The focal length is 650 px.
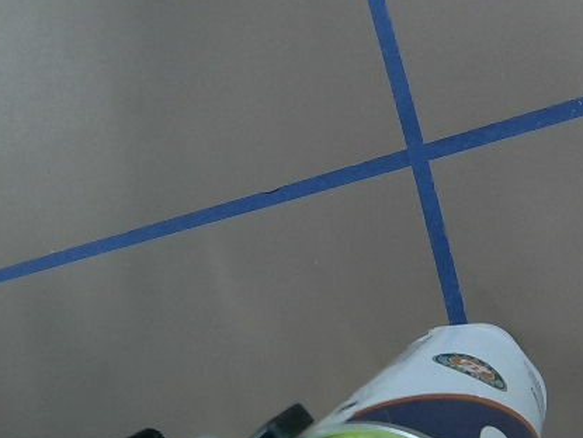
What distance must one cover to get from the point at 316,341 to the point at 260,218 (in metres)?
0.09

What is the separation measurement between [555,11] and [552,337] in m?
0.17

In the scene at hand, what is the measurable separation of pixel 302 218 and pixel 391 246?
0.190 feet

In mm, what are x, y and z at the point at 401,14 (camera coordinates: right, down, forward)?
(63, -118, 376)

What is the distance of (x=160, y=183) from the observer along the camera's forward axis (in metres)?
0.44

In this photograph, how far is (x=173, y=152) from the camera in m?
0.44

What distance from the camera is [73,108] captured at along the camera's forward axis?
0.47 m

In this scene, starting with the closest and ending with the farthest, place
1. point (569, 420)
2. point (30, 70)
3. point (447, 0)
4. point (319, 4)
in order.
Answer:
point (569, 420) < point (447, 0) < point (319, 4) < point (30, 70)

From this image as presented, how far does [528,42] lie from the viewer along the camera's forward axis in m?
0.35

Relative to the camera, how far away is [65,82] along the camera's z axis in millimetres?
473

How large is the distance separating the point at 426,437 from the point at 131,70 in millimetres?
372

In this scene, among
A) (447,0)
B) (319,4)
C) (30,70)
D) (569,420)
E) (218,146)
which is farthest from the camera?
(30,70)

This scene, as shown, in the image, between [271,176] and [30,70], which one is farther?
[30,70]

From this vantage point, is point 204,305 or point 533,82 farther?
point 204,305

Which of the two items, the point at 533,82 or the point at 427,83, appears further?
the point at 427,83

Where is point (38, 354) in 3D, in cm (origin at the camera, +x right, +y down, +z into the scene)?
(-18.7, 10.0, 48.0)

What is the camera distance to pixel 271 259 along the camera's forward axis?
0.41 m

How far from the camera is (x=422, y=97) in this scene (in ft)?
1.22

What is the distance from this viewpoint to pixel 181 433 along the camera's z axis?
431mm

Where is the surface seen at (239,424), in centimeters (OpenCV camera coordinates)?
(-3.3, 13.2, 41.4)

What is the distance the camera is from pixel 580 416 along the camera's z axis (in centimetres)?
33.6

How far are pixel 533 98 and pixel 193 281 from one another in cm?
23.6

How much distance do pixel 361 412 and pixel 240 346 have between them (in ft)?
0.87
